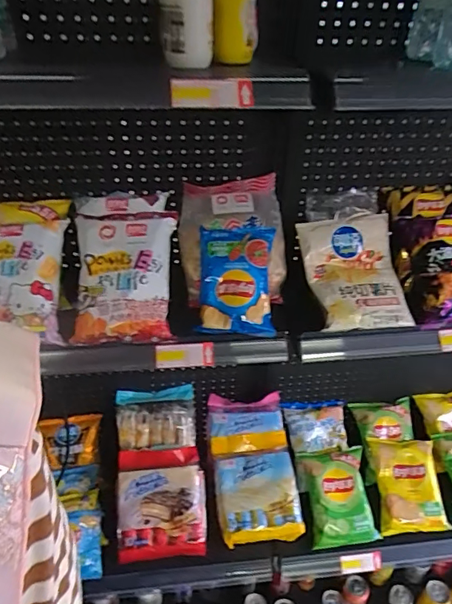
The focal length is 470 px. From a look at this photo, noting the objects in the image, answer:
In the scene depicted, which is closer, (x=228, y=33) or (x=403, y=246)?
(x=228, y=33)

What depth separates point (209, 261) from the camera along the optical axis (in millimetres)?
811

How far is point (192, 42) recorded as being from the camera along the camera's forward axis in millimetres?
591

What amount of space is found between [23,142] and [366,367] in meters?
0.892

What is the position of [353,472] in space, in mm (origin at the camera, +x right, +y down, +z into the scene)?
(303, 405, 1098)

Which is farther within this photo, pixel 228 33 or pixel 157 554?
pixel 157 554

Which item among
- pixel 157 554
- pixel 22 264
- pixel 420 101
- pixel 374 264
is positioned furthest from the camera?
pixel 157 554

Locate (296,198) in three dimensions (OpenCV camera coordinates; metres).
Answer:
(0.134, -0.196, 0.901)

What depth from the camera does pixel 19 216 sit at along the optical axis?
80.6 cm

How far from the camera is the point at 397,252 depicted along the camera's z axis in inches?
35.19

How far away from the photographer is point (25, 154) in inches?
31.75

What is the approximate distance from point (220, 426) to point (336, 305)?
0.506m

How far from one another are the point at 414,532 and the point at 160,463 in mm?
610

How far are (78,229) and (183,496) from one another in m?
0.621

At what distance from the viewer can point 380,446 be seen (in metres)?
1.164

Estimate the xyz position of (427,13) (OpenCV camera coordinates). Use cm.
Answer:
(28.9, -41.1, 68.2)

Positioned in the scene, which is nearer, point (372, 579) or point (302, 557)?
point (302, 557)

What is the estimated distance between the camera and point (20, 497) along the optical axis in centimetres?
19.6

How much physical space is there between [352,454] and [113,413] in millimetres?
587

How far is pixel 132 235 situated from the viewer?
2.617ft

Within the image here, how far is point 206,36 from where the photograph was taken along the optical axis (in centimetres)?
57.3

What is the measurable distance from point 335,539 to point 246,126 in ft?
2.934

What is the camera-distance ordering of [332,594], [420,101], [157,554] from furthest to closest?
[332,594] → [157,554] → [420,101]
